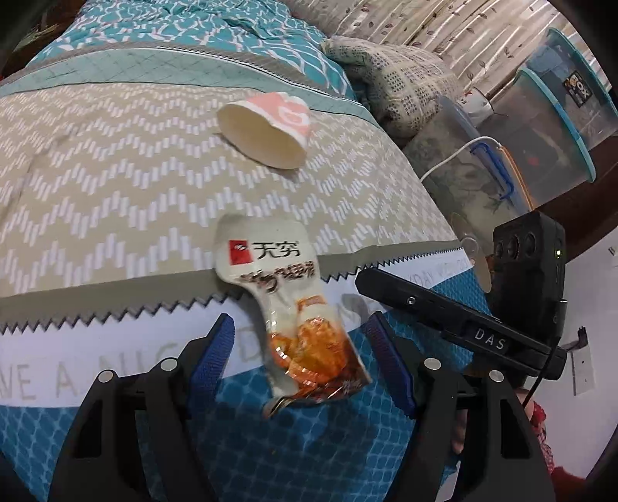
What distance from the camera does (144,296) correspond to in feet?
0.342

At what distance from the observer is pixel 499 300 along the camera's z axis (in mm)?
140

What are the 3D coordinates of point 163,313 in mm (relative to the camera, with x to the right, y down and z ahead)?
(-72, 28, 106)

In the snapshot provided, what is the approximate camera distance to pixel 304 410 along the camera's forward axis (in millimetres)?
118

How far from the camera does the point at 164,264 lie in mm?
118

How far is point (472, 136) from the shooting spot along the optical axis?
1.330 feet

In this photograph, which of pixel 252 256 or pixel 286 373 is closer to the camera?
pixel 286 373

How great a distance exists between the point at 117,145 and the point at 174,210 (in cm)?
9.0

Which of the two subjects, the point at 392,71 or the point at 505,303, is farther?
the point at 392,71

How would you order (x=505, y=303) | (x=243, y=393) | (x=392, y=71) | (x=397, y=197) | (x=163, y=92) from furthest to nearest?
1. (x=392, y=71)
2. (x=397, y=197)
3. (x=163, y=92)
4. (x=505, y=303)
5. (x=243, y=393)

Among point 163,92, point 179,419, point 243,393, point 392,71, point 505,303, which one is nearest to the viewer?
point 179,419

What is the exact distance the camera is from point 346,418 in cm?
12.7

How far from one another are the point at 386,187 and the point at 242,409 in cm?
32.0

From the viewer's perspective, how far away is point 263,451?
0.095m

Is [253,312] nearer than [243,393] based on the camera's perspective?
No

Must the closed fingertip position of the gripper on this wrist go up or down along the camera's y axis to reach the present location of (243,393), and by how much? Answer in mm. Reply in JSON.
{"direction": "down", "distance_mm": 36}

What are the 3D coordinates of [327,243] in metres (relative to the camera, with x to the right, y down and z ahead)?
(0.021, -0.013, 0.194)

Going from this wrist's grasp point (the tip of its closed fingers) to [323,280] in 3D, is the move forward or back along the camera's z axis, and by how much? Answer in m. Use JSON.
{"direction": "forward", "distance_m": 0.042}

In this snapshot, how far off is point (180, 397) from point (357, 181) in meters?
0.278

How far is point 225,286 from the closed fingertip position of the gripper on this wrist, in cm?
4.9

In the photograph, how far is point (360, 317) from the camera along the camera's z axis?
0.570 feet

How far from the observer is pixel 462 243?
39.0cm

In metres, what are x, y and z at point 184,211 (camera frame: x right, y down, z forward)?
(-0.077, -0.032, 0.140)

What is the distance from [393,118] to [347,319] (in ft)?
1.977

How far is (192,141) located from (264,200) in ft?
0.289

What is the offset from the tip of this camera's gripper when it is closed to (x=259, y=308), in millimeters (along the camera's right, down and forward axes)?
(-25, -6, 6)

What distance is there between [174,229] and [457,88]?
1025mm
